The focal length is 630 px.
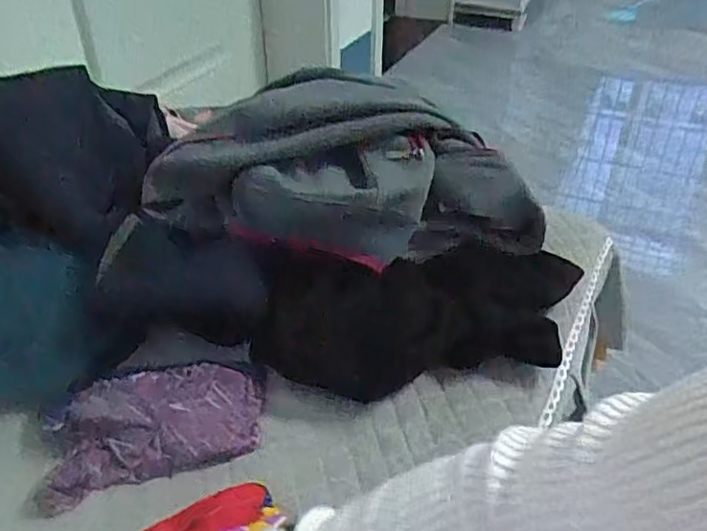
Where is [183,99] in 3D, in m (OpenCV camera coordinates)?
(-0.642, -0.627, 2.374)

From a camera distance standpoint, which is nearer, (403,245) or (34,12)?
(403,245)

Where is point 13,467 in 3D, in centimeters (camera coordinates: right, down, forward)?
(-27.5, 16.3, 50.9)

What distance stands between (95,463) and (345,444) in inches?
7.89

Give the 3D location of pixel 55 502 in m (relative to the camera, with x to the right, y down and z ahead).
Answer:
(-0.229, 0.182, 0.483)

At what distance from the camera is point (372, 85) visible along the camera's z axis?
2.132ft

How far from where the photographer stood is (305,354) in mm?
584

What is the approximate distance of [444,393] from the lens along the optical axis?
55.6 cm

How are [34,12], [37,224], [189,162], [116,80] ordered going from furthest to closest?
[116,80] → [34,12] → [37,224] → [189,162]

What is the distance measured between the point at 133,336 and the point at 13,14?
764 mm

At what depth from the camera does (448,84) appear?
2.040 meters

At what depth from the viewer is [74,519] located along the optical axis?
18.96 inches

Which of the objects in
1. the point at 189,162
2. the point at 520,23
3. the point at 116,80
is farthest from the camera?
the point at 520,23

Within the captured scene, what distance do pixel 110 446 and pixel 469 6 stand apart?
6.707ft

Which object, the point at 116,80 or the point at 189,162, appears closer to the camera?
the point at 189,162

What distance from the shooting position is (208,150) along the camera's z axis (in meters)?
0.608

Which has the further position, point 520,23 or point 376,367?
point 520,23

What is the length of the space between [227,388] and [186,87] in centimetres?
198.5

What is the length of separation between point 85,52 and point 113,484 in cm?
90.3

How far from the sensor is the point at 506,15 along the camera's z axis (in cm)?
229.9

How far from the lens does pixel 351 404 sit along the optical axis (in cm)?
55.0

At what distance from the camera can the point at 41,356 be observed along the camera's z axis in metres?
0.554

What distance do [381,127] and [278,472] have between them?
329 millimetres
